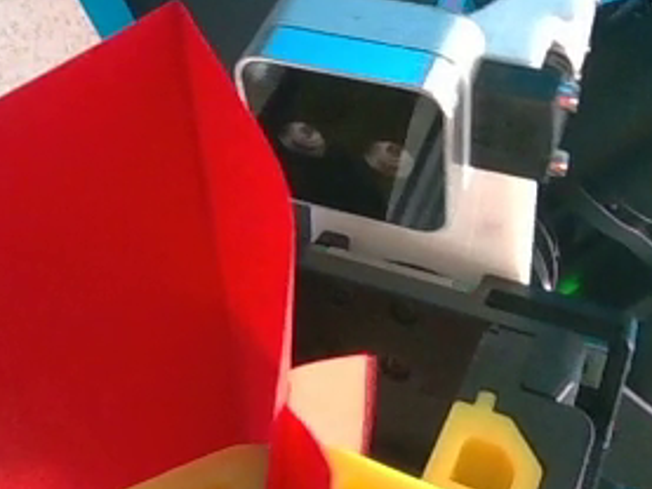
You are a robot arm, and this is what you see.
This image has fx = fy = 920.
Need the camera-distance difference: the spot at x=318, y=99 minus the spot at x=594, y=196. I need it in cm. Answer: -8.0 cm
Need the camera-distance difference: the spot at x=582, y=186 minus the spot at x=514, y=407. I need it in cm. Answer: 7.2 cm
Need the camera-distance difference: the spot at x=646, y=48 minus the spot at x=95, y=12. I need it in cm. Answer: -43.5 cm
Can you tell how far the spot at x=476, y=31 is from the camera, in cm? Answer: 16.7 cm
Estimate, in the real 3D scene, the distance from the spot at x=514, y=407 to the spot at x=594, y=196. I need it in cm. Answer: 9.2 cm
